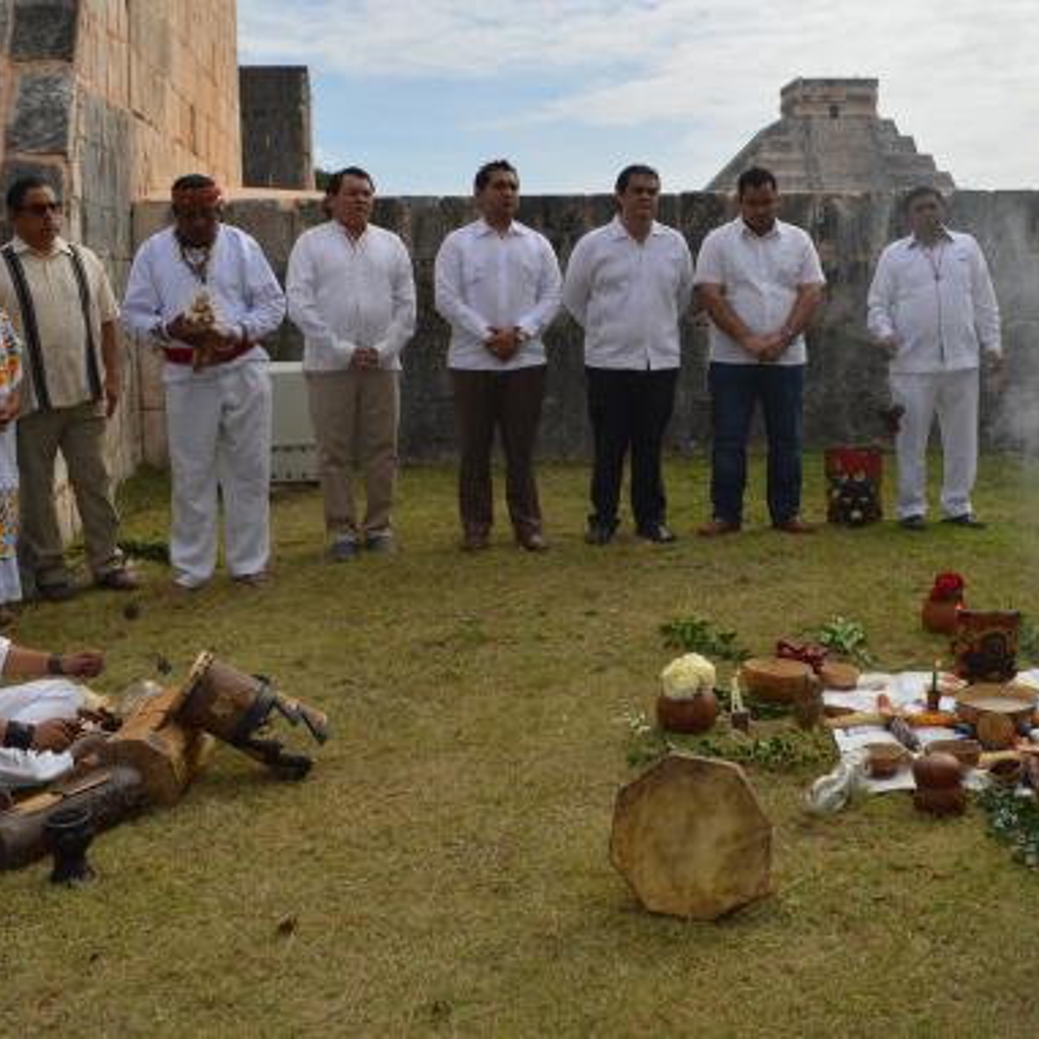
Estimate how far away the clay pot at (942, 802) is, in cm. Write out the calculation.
Edge pixels: (912, 802), (966, 801)
True span ~ 16.6 cm
Span in pixels = sqrt((966 - 912)**2 + (802 - 801)**2) = 54 px
Focal length ~ 1430 px
Depth = focal length * true span / span in pixels = 1430 * 16.6 / 54 = 439.6 cm
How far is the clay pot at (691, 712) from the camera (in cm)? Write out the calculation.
Edge pixels: (655, 716), (720, 711)
True span ~ 23.1 cm
Span in pixels = sqrt((720 - 655)**2 + (716 - 711)**2) = 65 px
Depth = focal length * true span / span in pixels = 1430 * 23.1 / 65 = 508.2 cm
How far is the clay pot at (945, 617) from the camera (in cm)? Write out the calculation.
Edge pixels: (921, 610), (963, 610)
True span ~ 19.3 cm
Span in pixels = 963 - 921 = 42 px
Depth = focal length * true span / span in pixels = 1430 * 19.3 / 42 = 657.1 cm
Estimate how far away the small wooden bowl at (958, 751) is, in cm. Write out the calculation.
Edge pixels: (928, 744), (978, 764)
True span ~ 18.0 cm
Span in pixels = sqrt((978 - 928)**2 + (764 - 744)**2) = 54 px
Depth = focal length * true span / span in pixels = 1430 * 18.0 / 54 = 476.7 cm
